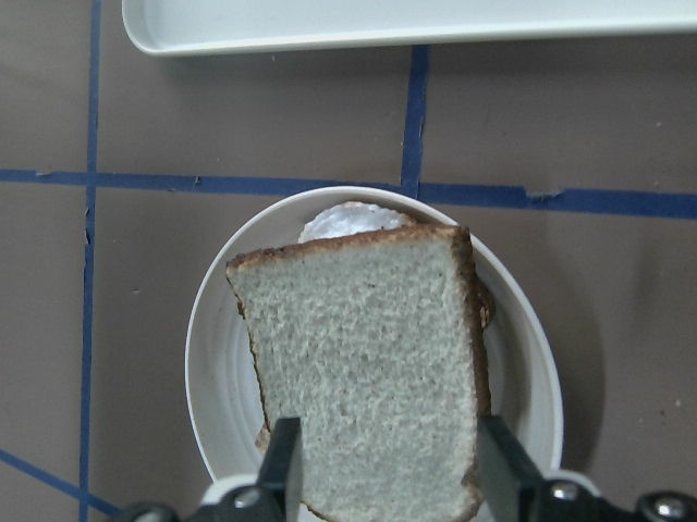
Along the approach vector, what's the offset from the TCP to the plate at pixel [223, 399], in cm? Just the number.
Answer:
12.7
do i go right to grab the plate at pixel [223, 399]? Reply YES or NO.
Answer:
NO
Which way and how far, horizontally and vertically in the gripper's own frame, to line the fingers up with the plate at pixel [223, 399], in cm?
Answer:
8.5 to the left; 3.3 down
